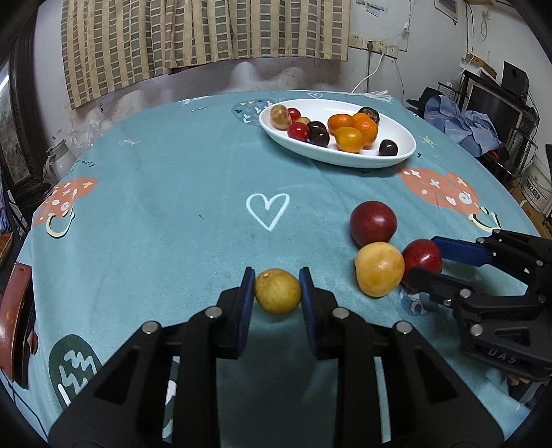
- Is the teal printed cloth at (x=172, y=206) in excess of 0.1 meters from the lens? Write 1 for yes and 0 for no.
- 1
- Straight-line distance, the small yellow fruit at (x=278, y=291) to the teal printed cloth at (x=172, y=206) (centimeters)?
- Approximately 15.7 centimeters.
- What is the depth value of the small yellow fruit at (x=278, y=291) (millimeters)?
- Maybe 104 millimeters.
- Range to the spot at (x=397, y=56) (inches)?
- It's roughly 32.2 inches from the lens.
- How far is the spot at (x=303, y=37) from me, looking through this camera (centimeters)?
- Approximately 64.3 centimeters.
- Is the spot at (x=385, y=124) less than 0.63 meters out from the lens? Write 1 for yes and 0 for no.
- 1
